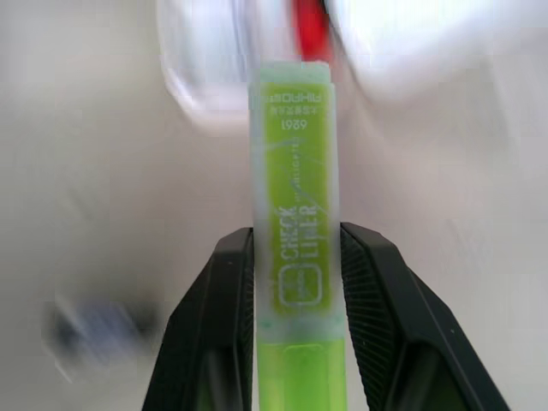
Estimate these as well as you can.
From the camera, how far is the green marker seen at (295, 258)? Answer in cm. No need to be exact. 9
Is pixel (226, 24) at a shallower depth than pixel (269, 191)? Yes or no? No.
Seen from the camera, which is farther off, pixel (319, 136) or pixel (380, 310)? pixel (319, 136)
